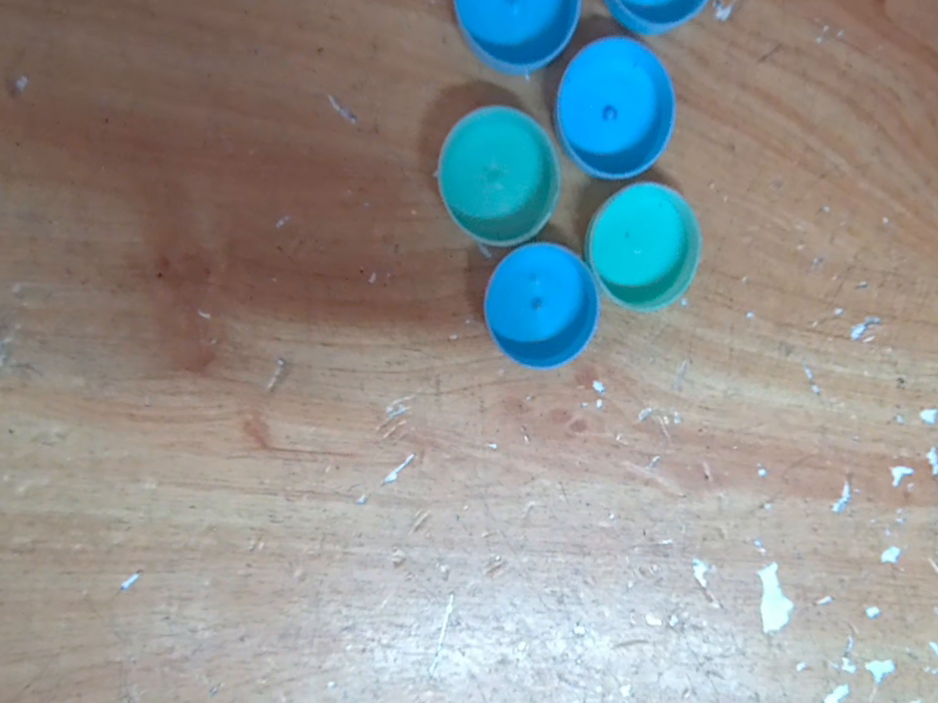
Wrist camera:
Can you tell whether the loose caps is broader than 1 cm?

yep

